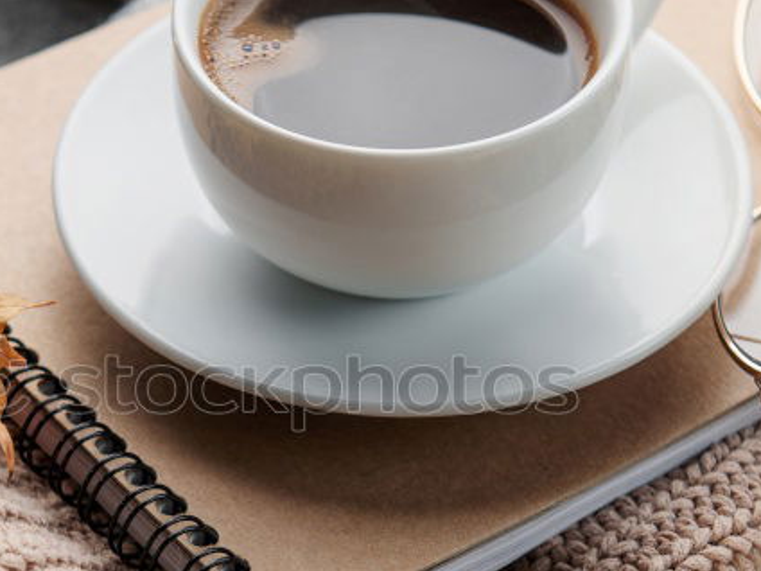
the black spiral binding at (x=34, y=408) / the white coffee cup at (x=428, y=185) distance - 0.103 m.
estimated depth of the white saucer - 0.576 m.
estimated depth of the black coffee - 0.587 m.
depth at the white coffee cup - 0.541 m.
